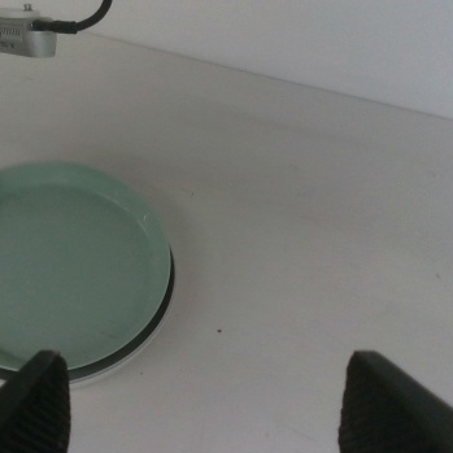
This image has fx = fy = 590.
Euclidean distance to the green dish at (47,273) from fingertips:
384 millimetres
